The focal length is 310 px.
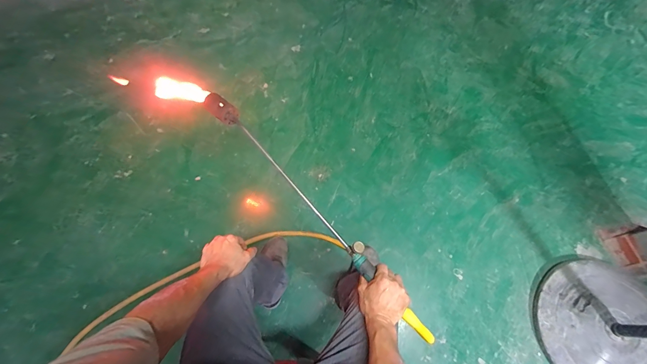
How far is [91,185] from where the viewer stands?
4.140 feet

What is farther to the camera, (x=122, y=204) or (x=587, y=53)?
(x=587, y=53)

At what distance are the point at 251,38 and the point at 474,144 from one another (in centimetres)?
117.7

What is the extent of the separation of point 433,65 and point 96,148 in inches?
61.02

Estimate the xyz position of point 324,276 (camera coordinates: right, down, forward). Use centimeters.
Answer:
(0.5, 34.3, 112.8)

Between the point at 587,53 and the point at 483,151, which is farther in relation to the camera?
the point at 587,53

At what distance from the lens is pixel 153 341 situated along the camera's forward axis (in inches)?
15.26

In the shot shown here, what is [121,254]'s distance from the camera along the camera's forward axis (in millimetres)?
1174

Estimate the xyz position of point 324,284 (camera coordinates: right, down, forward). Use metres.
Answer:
(0.002, 0.368, 1.114)

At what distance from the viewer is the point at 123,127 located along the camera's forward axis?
1373 millimetres

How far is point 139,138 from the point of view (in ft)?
4.470

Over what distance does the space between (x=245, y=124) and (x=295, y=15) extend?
693 millimetres

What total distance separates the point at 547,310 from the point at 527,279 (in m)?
0.112

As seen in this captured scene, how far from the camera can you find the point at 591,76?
1.438 metres

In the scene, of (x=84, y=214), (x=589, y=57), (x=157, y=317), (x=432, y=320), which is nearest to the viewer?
(x=157, y=317)

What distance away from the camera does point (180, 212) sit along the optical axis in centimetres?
124.9

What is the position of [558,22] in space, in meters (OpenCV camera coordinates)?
(1.185, -0.805, 1.562)

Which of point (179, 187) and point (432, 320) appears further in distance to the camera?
point (179, 187)

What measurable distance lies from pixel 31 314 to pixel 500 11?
243.8 centimetres

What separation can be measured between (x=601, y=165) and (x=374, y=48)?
3.601 ft

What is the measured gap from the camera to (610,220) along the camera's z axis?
1174 mm

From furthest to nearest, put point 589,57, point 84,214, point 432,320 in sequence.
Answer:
point 589,57
point 84,214
point 432,320

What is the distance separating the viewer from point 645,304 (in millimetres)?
1035
